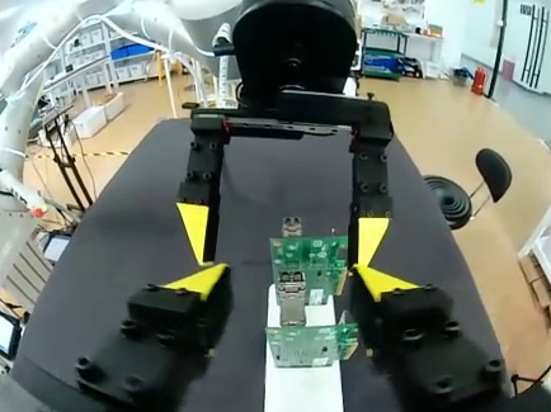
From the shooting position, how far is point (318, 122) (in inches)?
6.46

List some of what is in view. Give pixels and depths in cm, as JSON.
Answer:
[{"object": "cards", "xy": [311, 340], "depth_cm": 17.3}]

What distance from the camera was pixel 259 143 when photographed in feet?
1.999

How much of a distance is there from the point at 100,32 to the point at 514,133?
6.224 m

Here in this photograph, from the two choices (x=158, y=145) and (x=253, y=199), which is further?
(x=158, y=145)

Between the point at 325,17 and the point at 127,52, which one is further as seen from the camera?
the point at 127,52

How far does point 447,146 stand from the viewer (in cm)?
196.4

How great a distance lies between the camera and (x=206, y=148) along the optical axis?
0.173 m

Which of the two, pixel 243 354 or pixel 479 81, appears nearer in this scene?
pixel 243 354

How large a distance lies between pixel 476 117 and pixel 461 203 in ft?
7.788

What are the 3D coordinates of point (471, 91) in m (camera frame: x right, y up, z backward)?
(3.010, 1.699, -3.051)

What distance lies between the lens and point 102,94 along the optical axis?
10.527ft

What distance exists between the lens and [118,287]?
338mm

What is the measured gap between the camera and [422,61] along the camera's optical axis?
3412 millimetres

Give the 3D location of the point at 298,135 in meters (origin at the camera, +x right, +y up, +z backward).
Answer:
(0.016, 0.050, -0.183)

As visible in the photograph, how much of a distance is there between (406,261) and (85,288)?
1.597 feet

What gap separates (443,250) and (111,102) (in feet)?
11.444

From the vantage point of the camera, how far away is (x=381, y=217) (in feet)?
0.485
